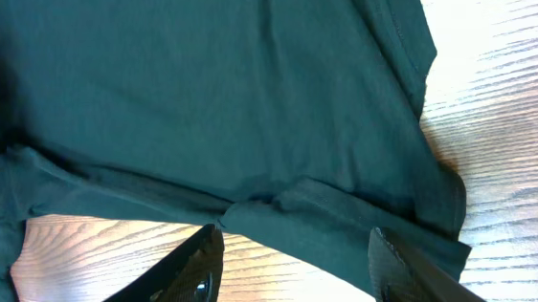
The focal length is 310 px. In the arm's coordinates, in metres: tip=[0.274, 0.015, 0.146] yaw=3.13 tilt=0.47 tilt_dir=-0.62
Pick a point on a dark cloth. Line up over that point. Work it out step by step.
Dark cloth: at (212, 101)
Where the gripper would land: (374, 144)
Error right in the picture ≈ -0.151 m
Error up in the picture ≈ 0.026 m
Picture right, in the arm's axes = (cos(yaw), sin(yaw)) = (cos(3.13), sin(3.13)) = (-1.000, 0.012)
Picture up, in the arm's axes = (-sin(yaw), cos(yaw)) = (-0.012, -1.000)
Move = error right * picture right + error up * picture up = -0.151 * (-1.000, 0.012) + 0.026 * (-0.012, -1.000) = (0.151, -0.028) m
Target = tip + move = (0.274, 0.015) + (0.151, -0.028) = (0.425, -0.013) m
Length of the move = sqrt(0.151^2 + (-0.028)^2) = 0.154 m
Lined up already (within 0.02 m)? 0.154 >= 0.02, so no
